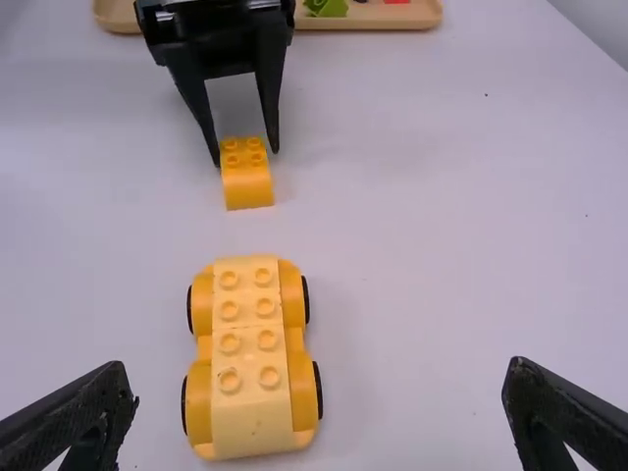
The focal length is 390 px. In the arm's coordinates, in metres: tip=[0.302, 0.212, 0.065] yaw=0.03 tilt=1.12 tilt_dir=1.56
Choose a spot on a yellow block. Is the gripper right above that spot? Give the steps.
Yellow block: at (246, 177)
Going straight down, the gripper lands at: (302, 447)
Gap right in the image ~ -0.039 m
Gap up in the image ~ 0.154 m
Image right, in the arm's axes = (cos(yaw), sin(yaw)) = (cos(0.03), sin(0.03)) = (1.000, 0.030)
Image up, in the arm's axes = (-sin(yaw), cos(yaw)) = (-0.030, 1.000)
Move = gap right * image right + gap up * image up = -0.039 * (1.000, 0.030) + 0.154 * (-0.030, 1.000) = (-0.044, 0.153) m
Goal = tip + move = (0.302, 0.212) + (-0.044, 0.153) = (0.258, 0.365) m
Length of the move = sqrt((-0.044)**2 + 0.153**2) = 0.159 m
Lined up (within 0.02 m)? 0.159 >= 0.02, so no
